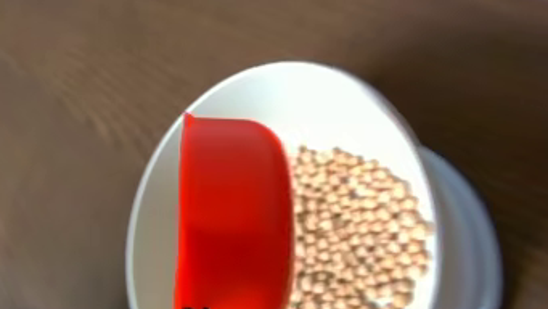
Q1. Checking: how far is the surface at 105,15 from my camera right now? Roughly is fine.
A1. 55 centimeters

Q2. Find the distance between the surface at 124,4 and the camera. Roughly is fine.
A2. 53 centimeters

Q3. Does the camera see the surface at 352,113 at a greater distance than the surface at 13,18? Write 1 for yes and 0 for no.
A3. 0

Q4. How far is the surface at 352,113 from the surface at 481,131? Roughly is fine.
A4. 9 centimeters

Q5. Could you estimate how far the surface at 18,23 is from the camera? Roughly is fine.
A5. 68 centimeters

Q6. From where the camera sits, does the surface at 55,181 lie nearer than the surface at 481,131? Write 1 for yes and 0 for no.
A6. 0

